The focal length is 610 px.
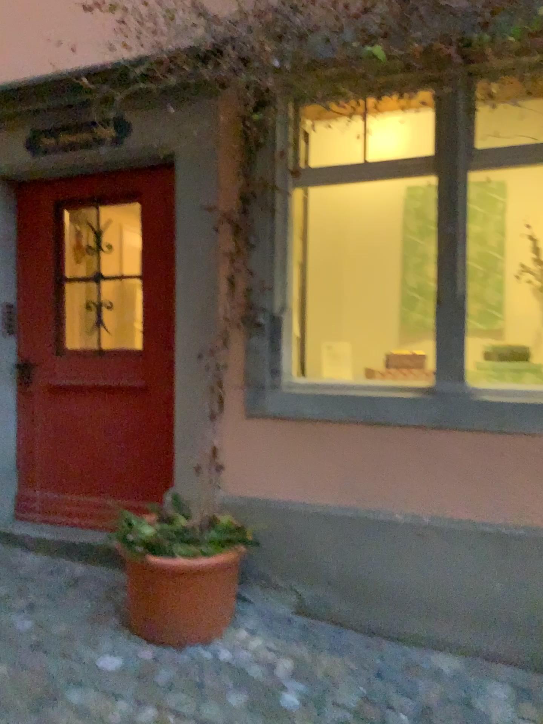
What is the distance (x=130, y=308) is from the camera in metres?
4.59

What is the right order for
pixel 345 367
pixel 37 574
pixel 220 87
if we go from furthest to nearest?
1. pixel 345 367
2. pixel 37 574
3. pixel 220 87

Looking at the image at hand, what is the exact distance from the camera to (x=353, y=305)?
11.2 feet

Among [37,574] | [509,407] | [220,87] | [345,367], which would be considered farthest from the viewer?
[345,367]

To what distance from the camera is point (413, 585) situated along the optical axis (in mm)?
2457

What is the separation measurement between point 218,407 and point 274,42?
61.7 inches

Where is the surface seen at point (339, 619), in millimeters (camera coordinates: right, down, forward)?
(289, 1109, 2533)

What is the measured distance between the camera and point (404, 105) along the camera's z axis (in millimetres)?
3268

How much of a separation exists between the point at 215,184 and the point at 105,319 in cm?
217

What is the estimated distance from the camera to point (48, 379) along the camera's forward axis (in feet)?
11.1

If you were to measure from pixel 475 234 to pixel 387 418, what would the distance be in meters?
1.16

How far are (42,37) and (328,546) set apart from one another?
2891mm

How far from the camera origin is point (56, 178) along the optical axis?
334 centimetres

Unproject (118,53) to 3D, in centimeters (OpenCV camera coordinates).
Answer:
(-73, -144, 291)

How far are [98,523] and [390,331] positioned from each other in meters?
1.85

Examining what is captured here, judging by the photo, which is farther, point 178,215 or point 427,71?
point 178,215

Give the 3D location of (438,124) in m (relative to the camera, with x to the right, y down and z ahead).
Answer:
(0.70, -0.96, 2.54)

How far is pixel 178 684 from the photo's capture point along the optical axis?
2059 mm

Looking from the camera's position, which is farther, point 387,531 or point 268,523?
point 268,523

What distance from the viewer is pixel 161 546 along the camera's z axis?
240cm

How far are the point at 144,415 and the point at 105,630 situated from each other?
1.07m

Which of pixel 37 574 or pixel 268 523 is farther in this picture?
pixel 37 574

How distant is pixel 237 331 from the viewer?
2.73 meters
